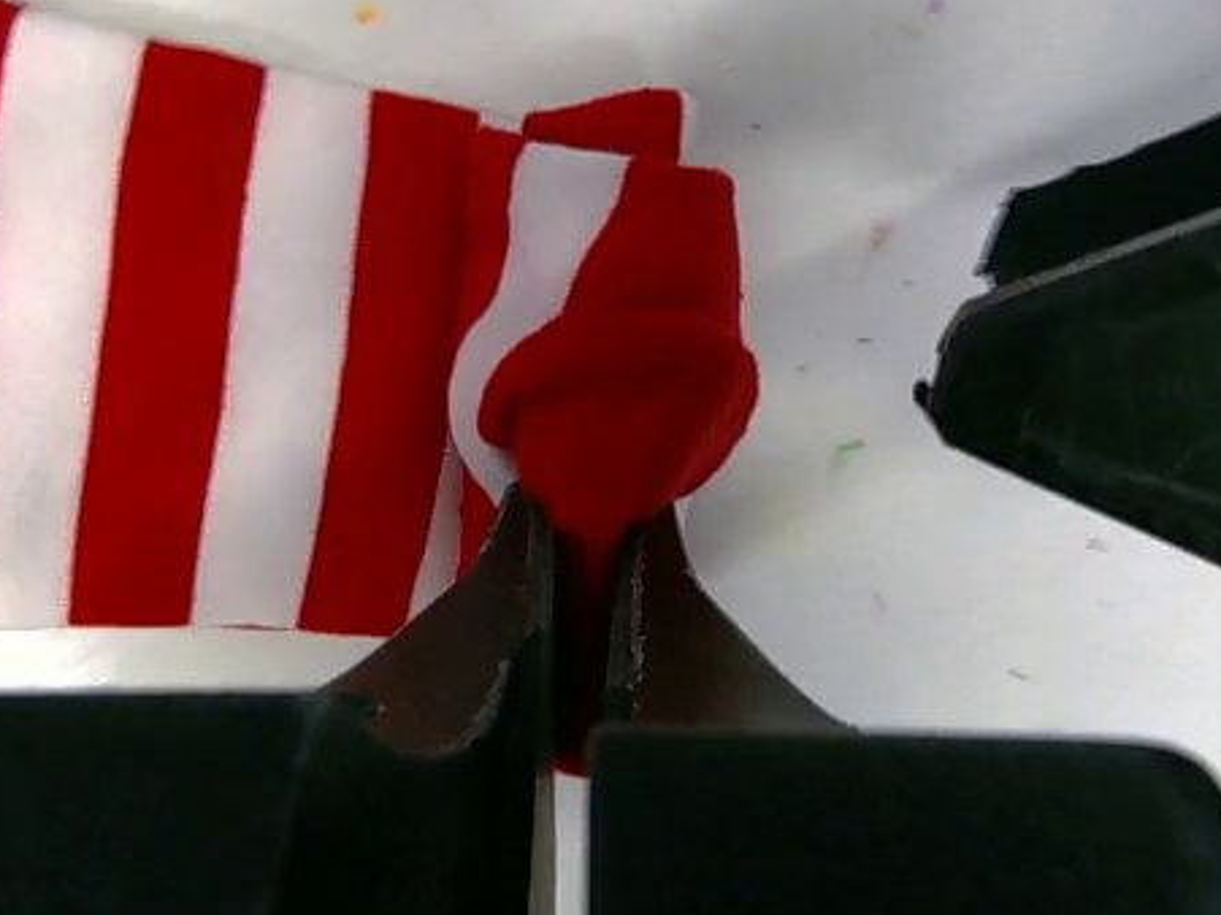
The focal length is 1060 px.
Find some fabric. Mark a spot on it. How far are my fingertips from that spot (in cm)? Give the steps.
Where the fingertips would meet: pixel (606, 514), depth ≈ 14.9 cm
Fabric: pixel (174, 334), depth ≈ 14.8 cm
Forward = object depth - fingertip depth = 14.8 - 14.9 = -0.1 cm
Right of the fingertips ≈ -6.0 cm
Down from the fingertips ≈ -2.5 cm
Distance = √(forward² + right² + down²) = √((-0.1)² + (-6.0)² + (-2.5)²) = 6.5 cm
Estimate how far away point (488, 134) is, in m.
0.16
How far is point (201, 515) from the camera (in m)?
0.15
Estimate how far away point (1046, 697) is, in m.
0.22
